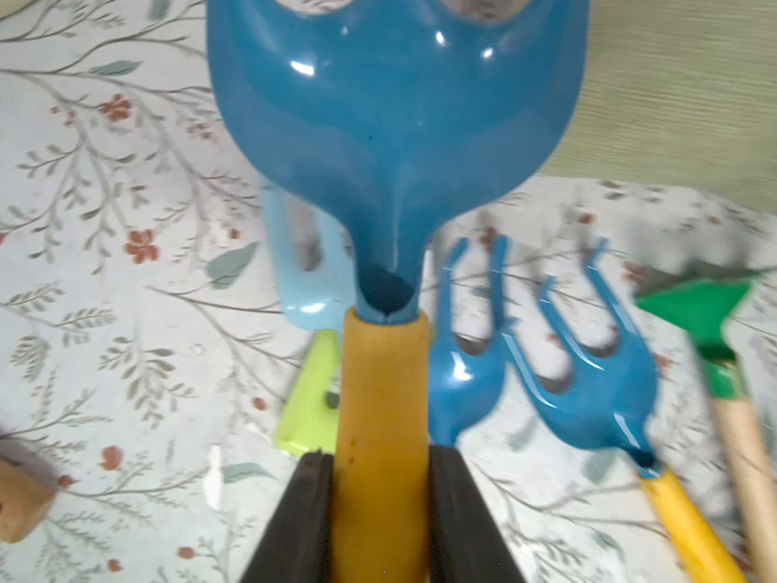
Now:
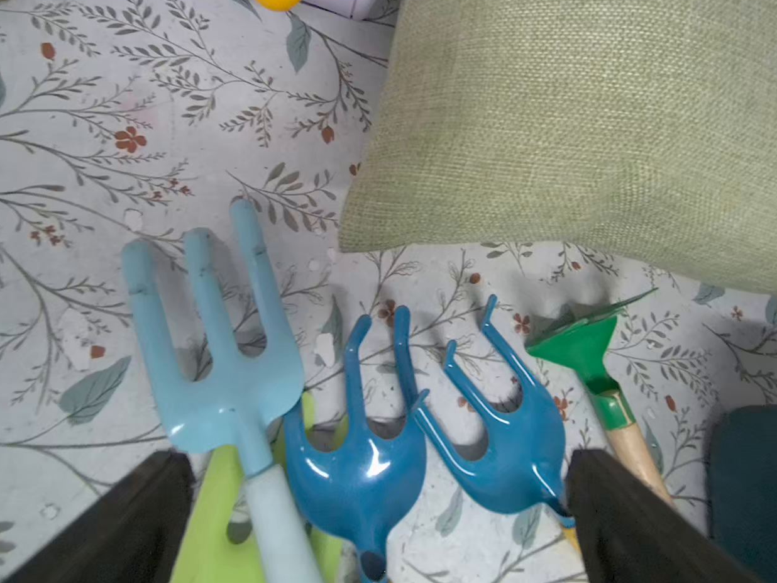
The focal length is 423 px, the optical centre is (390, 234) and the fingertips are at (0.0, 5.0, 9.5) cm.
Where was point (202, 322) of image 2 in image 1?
[317, 223]
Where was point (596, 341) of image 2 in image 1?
[718, 305]
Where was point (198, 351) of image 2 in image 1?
[311, 247]
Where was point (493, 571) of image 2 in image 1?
[556, 494]
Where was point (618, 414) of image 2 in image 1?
[728, 385]
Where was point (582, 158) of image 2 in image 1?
[742, 93]
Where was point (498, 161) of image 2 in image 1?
[632, 90]
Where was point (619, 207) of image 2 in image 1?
out of view
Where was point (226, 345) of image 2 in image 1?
[335, 245]
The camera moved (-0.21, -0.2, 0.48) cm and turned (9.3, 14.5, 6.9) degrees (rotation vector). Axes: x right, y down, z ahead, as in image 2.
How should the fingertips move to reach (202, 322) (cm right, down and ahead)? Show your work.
In image 1: (317, 223)
Lens distortion: small, but non-square pixels can throw off triangulation
Estimated depth ≈ 19.2 cm
Right of the camera ≈ -8.5 cm
Down from the camera ≈ 3.8 cm
From the fingertips = (right, down, depth) − fingertips = (-8.5, 3.8, 19.2) − (0.0, 5.0, 9.5) = (-8.5, -1.2, 9.7) cm
Between the fingers? no
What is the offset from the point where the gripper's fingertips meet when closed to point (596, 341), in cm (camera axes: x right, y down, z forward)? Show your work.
In image 1: (718, 305)
Lens distortion: small
With the camera's turn undone = (718, 305) rotated by (-9.3, -14.5, -6.9) degrees = (588, 332)
Parallax in y = 332 − 341 = -9 px, too small to triangulate
Estimated depth ≈ 25.0 cm
Right of the camera ≈ 12.3 cm
Down from the camera ≈ 6.0 cm
From the fingertips = (right, down, depth) − fingertips = (12.3, 6.0, 25.0) − (0.0, 5.0, 9.5) = (12.3, 1.0, 15.5) cm
Between the fingers? no
